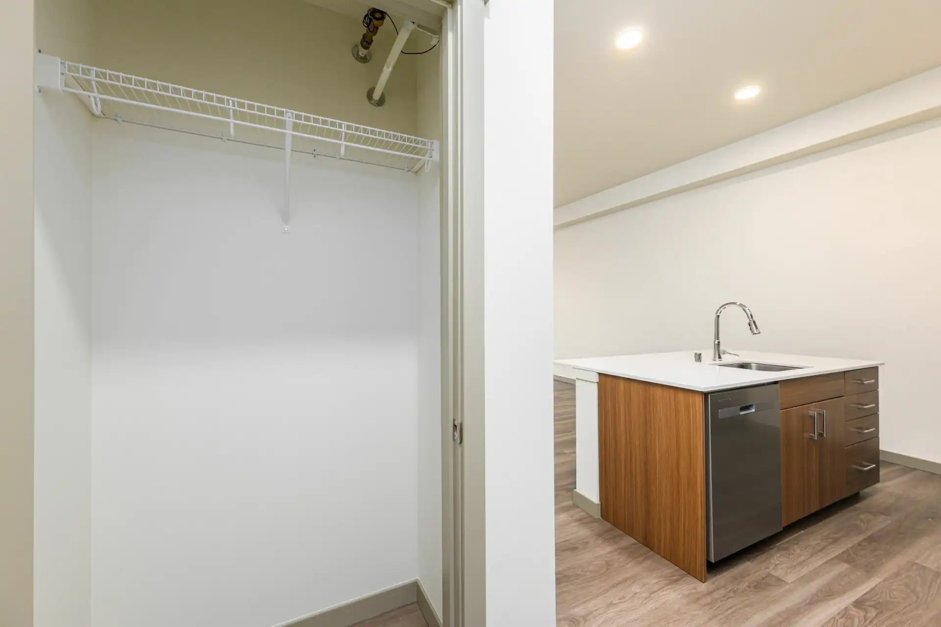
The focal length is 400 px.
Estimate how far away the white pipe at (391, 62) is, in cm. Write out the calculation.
Edges: (409, 20), (374, 105)
True span ≈ 30.8 cm
Span in the image = √((409 − 374)² + (105 − 20)²) = 92 px
Distance from the camera = focal length × true span / span in the image = 400 × 30.8 / 92 = 133.9 cm
